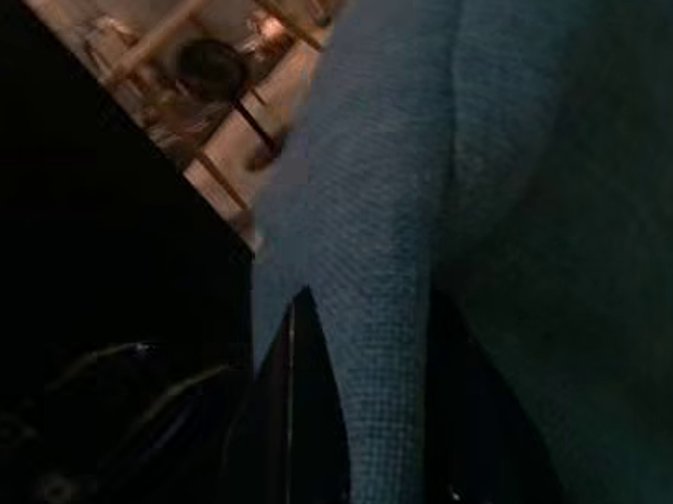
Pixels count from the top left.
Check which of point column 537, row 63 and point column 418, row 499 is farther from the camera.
point column 537, row 63

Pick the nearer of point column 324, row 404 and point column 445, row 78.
point column 324, row 404

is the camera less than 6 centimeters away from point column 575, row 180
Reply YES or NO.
NO

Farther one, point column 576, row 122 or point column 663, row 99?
point column 663, row 99

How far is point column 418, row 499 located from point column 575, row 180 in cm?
roughly 7.0 centimeters

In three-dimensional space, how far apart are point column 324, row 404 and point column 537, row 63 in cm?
roughly 6.4 centimeters

